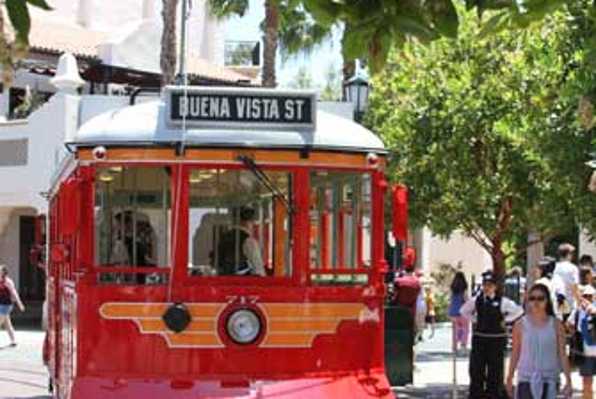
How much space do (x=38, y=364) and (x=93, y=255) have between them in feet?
43.2

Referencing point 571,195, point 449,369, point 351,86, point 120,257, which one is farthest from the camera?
point 449,369

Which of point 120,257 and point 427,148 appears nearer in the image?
point 120,257

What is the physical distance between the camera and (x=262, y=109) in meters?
10.9

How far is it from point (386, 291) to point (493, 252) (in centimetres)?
1119

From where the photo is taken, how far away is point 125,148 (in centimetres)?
1064

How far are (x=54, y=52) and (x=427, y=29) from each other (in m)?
33.2

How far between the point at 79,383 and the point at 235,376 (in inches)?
49.5

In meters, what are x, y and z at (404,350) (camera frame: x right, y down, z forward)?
(1.49, 2.10, 18.11)

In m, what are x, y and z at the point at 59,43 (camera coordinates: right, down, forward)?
(-7.04, -4.60, 37.92)

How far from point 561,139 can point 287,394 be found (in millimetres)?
5305

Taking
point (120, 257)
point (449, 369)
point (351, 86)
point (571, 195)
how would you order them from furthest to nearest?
point (449, 369) → point (351, 86) → point (571, 195) → point (120, 257)

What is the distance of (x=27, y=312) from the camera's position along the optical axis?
118ft

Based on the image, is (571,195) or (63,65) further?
(63,65)

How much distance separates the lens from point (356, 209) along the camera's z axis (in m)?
11.2

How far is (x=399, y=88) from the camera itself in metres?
24.0

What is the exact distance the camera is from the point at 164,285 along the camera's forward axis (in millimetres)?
10599

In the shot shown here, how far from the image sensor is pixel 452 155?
71.8 feet

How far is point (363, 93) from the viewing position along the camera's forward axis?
19396mm

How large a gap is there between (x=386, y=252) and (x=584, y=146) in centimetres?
317

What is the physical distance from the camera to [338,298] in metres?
10.9

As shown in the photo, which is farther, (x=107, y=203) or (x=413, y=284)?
(x=413, y=284)

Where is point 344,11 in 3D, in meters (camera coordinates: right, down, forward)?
(0.16, -0.66, 4.55)
